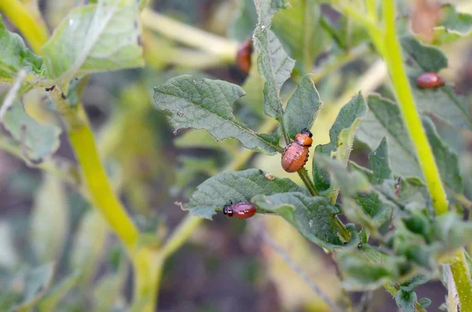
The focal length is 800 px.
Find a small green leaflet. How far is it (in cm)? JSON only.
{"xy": [209, 111], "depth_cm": 18.7}
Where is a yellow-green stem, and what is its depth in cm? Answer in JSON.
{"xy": [100, 183], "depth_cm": 23.9}
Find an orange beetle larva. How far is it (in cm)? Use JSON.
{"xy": [296, 152], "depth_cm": 18.9}
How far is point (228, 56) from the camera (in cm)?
32.2
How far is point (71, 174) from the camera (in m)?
0.257
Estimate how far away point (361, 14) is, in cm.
16.4
